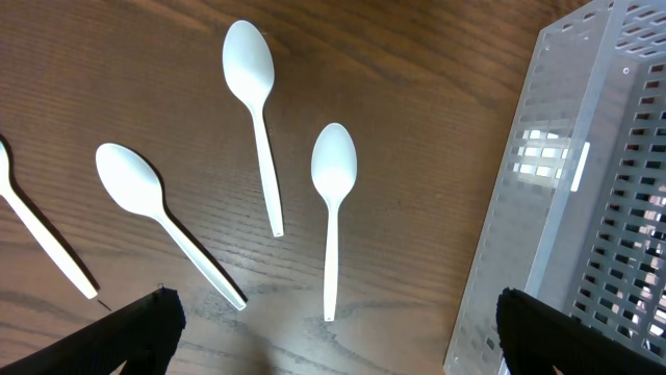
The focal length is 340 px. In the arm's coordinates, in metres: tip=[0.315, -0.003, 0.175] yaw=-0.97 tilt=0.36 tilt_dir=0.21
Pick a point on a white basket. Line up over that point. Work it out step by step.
White basket: pixel (572, 245)
Spot straight below the gripper: (302, 200)
Gap right in the image ≈ 0.252 m
Gap up in the image ≈ -0.046 m
Image right, in the arm's axes = (cos(yaw), sin(yaw)) = (cos(-0.97), sin(-0.97)) = (0.565, -0.825)
Image up, in the arm's axes = (-sin(yaw), cos(yaw)) = (0.825, 0.565)
Move = gap right * image right + gap up * image up = 0.252 * (0.565, -0.825) + (-0.046) * (0.825, 0.565) = (0.104, -0.234) m
New position = tip + move = (0.315, -0.003) + (0.104, -0.234) = (0.419, -0.237) m
Distance to move = sqrt(0.104^2 + (-0.234)^2) = 0.256 m
Lined up already (within 0.02 m)? 0.256 >= 0.02, so no
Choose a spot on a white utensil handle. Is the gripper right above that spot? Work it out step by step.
White utensil handle: pixel (54, 249)
Spot straight below the gripper: (302, 200)
Gap right in the image ≈ -0.193 m
Gap up in the image ≈ -0.036 m
Image right, in the arm's axes = (cos(yaw), sin(yaw)) = (cos(-0.97), sin(-0.97)) = (0.565, -0.825)
Image up, in the arm's axes = (-sin(yaw), cos(yaw)) = (0.825, 0.565)
Move = gap right * image right + gap up * image up = -0.193 * (0.565, -0.825) + (-0.036) * (0.825, 0.565) = (-0.139, 0.139) m
New position = tip + move = (0.315, -0.003) + (-0.139, 0.139) = (0.176, 0.136) m
Distance to move = sqrt((-0.139)^2 + 0.139^2) = 0.197 m
Lined up (within 0.02 m)? 0.197 >= 0.02, so no
